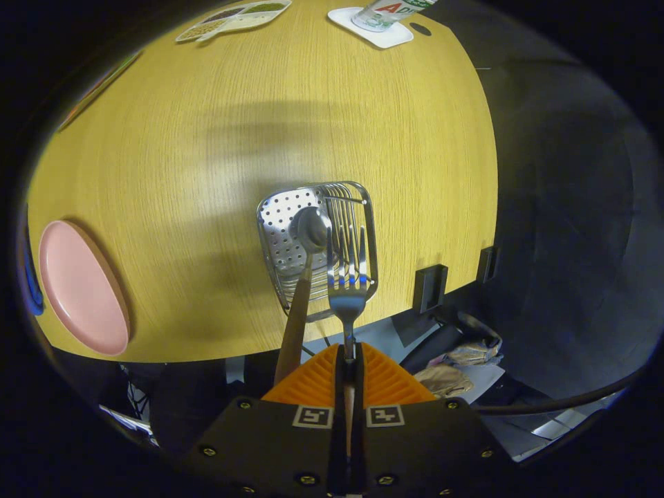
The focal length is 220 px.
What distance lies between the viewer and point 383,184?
0.267 metres

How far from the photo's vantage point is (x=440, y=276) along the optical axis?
0.321m

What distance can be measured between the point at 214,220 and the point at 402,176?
24.0 centimetres

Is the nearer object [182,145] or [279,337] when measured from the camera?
[182,145]

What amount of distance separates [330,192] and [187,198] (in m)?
0.160

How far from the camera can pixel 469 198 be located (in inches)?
12.90

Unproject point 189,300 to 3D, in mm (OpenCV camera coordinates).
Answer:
(-177, 71, 226)

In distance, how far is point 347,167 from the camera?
0.247m

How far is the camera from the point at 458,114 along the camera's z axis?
26.8cm

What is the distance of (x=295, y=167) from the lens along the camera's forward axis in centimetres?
22.8

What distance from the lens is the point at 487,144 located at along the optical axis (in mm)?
311

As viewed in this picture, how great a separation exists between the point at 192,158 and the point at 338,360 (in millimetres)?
252

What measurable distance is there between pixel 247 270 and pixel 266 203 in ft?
0.298

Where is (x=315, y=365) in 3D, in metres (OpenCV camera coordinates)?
(-0.011, 0.073, 0.106)

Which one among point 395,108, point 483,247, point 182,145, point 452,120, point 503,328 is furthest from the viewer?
point 503,328

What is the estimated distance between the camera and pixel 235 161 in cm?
20.4

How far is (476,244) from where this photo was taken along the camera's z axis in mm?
368

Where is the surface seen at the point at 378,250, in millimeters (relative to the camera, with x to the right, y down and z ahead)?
(62, 2, 293)

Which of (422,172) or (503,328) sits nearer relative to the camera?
(422,172)

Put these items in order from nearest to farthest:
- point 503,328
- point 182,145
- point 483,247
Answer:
1. point 182,145
2. point 483,247
3. point 503,328

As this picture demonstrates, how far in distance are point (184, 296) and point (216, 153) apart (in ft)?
0.630

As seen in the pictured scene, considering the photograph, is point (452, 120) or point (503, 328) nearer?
point (452, 120)

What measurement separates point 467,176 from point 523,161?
1.222 ft
